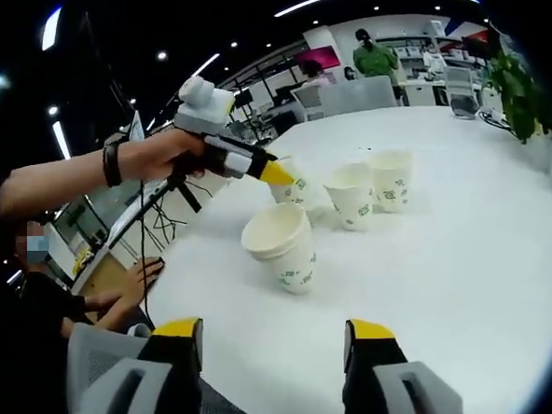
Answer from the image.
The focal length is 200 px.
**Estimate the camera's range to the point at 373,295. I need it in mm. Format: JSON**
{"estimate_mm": 190}

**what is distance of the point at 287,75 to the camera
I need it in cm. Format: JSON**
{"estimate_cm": 429.2}

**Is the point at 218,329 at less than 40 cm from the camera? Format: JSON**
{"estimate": true}

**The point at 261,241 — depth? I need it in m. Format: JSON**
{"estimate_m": 0.214}

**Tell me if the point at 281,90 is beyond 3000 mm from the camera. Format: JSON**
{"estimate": true}

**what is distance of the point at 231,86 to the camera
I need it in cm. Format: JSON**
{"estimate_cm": 466.2}

